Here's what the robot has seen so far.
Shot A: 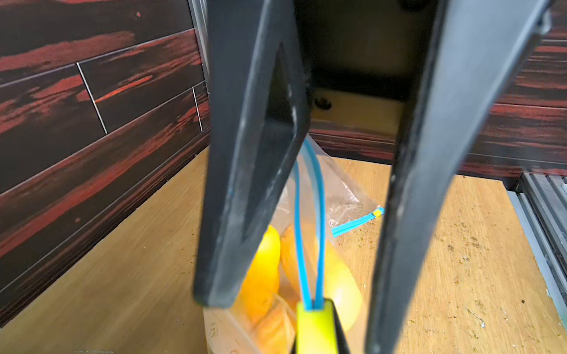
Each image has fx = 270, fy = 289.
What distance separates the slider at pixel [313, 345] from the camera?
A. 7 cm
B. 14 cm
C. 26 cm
A
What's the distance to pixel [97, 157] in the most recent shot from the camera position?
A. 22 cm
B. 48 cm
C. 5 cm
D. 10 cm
B
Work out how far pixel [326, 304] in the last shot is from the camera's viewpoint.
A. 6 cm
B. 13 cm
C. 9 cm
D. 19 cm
C
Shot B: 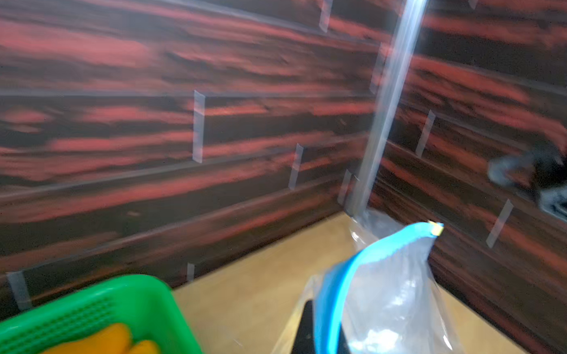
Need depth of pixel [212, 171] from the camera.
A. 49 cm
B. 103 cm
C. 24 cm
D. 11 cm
A
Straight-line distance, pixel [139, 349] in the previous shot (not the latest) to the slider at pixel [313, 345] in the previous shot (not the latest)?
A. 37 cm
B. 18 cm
A
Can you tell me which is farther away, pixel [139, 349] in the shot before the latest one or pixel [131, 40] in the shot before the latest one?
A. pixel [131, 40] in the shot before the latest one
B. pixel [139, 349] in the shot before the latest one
A
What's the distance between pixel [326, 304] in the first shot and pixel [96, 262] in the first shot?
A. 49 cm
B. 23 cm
A
